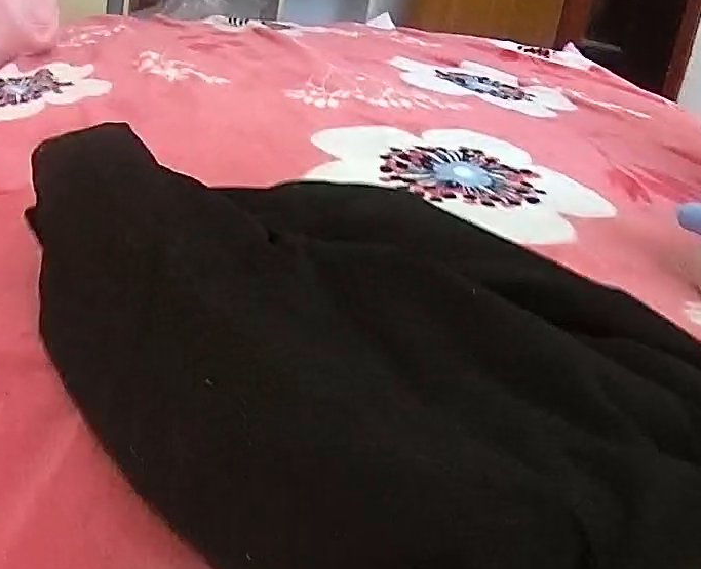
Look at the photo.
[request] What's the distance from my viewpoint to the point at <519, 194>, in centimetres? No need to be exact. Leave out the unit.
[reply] 56
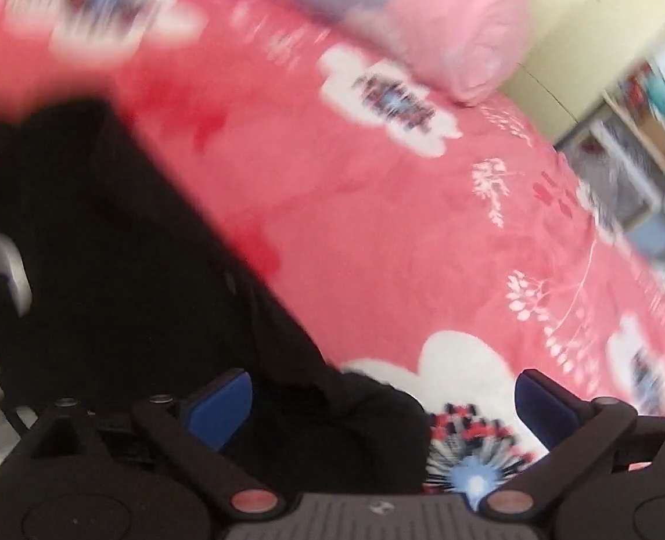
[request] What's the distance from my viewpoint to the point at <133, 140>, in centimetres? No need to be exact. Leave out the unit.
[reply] 29
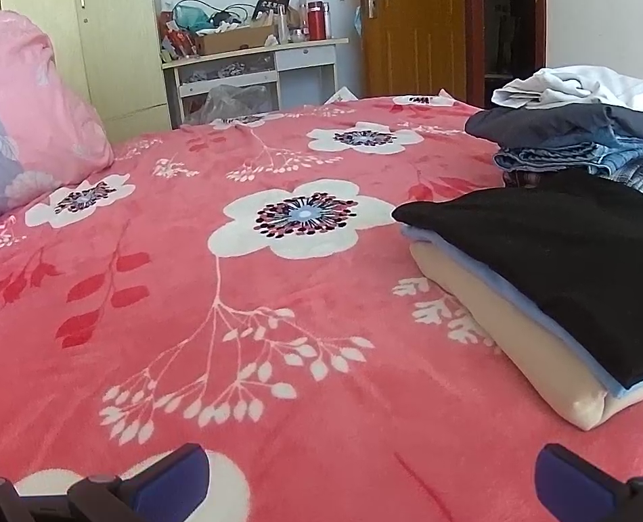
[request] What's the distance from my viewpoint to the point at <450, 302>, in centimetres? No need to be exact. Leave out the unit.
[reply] 41
